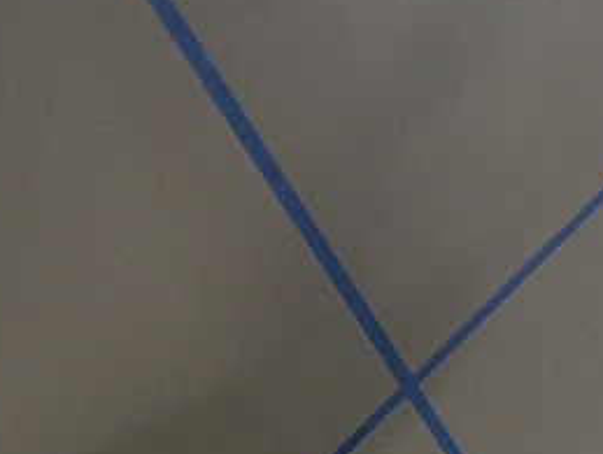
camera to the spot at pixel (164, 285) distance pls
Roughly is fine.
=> 21 inches
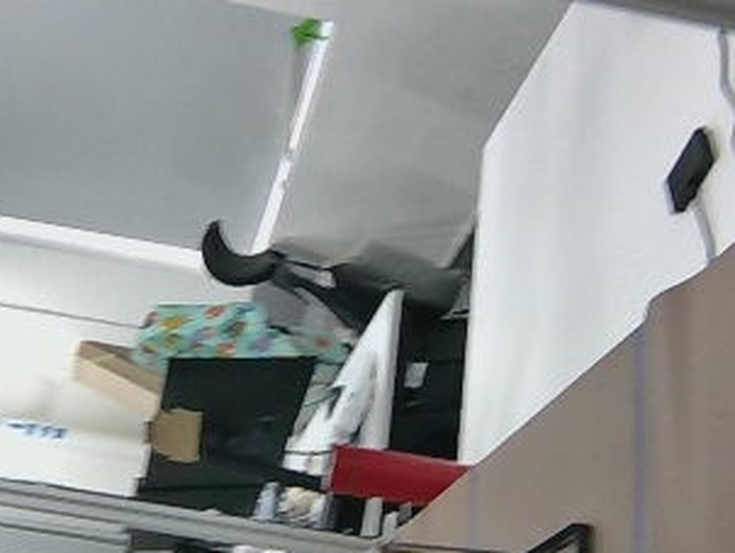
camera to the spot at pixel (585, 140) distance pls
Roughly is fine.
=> 42 inches
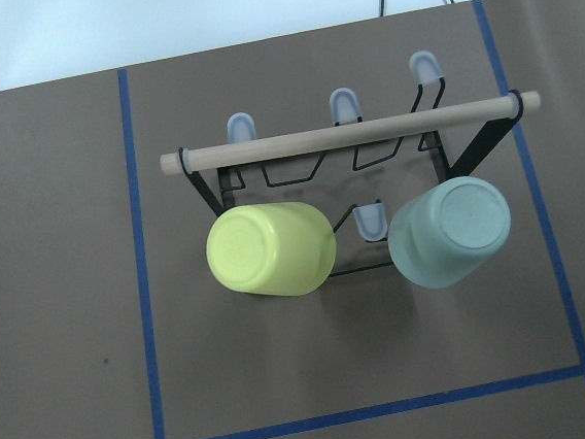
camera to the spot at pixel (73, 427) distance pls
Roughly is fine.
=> 18 inches
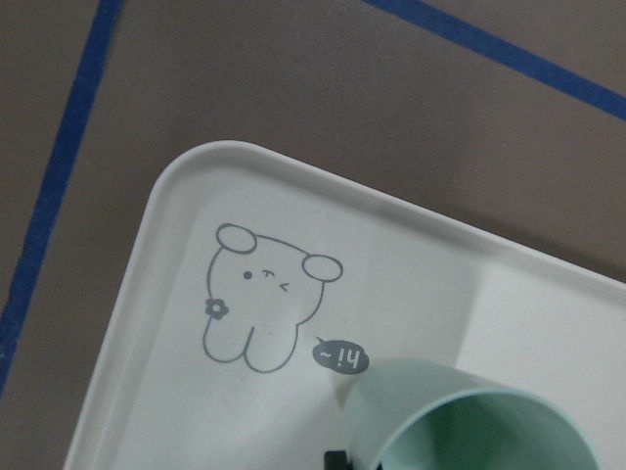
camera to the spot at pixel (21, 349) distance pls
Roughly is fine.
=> 8 inches
